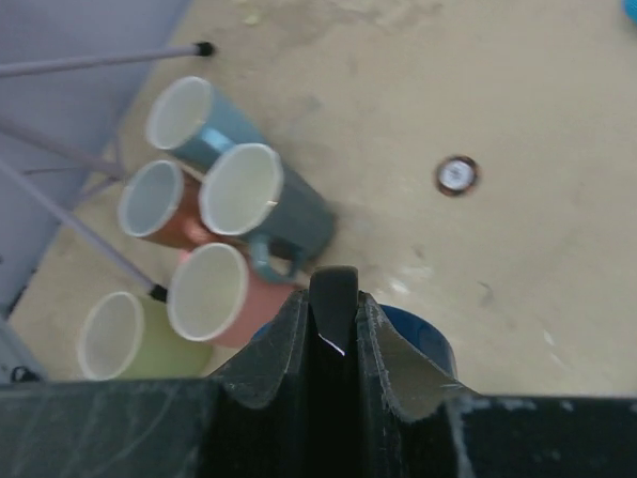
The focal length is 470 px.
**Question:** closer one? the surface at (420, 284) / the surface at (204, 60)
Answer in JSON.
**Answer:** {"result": "surface at (420, 284)"}

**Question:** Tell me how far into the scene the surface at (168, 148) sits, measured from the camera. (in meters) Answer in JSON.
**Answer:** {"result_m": 0.456}

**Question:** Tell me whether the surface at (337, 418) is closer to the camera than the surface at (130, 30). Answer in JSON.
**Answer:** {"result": true}

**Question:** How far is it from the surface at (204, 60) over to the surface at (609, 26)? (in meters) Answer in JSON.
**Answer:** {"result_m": 0.513}

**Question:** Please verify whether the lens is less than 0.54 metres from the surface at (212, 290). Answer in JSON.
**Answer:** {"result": true}

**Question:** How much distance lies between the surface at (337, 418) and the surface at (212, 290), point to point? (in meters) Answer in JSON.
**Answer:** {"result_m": 0.322}

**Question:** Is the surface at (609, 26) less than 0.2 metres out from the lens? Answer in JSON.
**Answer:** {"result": false}

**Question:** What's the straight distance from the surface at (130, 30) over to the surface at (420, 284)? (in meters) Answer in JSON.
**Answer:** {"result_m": 0.657}

